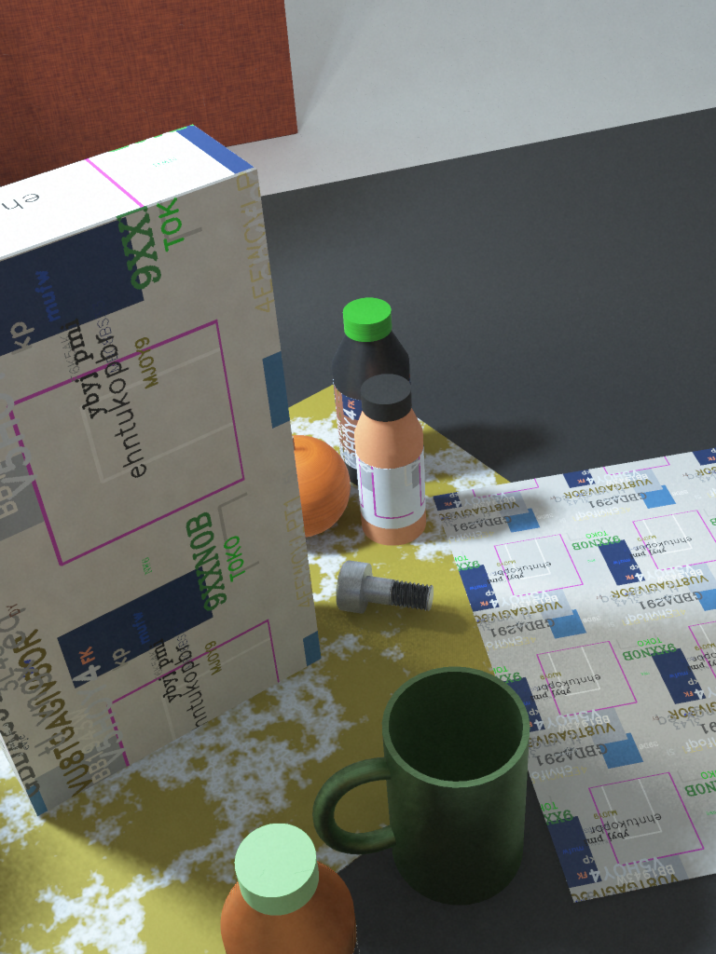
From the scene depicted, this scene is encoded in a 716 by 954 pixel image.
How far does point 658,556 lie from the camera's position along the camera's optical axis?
2.356 ft

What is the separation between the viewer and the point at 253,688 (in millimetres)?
652

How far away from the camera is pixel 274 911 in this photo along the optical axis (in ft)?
1.380

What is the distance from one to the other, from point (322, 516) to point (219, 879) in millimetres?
234

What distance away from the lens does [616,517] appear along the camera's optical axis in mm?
747

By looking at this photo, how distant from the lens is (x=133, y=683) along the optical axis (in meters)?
0.593

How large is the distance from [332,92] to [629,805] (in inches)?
104.79

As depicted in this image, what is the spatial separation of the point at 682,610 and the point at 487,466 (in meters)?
0.173

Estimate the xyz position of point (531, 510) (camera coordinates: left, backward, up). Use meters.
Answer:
(-0.114, -0.757, -0.022)

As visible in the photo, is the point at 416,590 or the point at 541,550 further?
the point at 541,550

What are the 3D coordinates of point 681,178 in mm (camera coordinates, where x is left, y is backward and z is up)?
(-303, -1085, 280)

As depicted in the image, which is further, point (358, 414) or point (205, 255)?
point (358, 414)

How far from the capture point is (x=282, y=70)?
8.837ft

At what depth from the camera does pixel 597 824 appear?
0.581 meters

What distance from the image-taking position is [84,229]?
1.448 feet

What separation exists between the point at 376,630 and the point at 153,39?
2208 mm

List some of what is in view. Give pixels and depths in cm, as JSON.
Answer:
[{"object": "mug", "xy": [435, 816], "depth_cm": 50.7}]

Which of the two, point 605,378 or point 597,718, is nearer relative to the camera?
point 597,718
